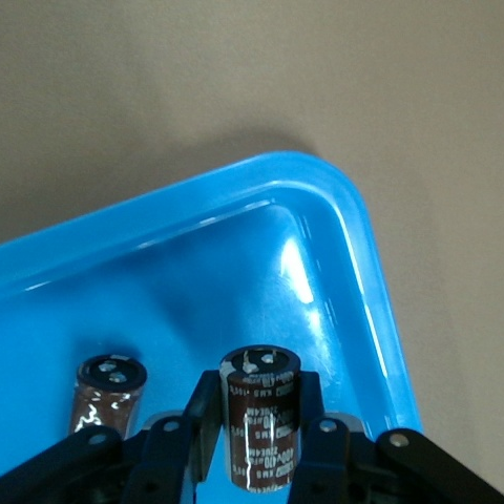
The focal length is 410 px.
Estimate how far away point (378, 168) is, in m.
0.192
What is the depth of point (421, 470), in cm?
9.7
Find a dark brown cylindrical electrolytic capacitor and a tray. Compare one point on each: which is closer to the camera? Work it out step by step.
Dark brown cylindrical electrolytic capacitor: pixel (109, 380), depth ≈ 16.8 cm
Tray: pixel (254, 251), depth ≈ 18.9 cm
Compare the depths: 16.8 < 18.9
Closer: dark brown cylindrical electrolytic capacitor
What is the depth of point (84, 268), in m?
0.178
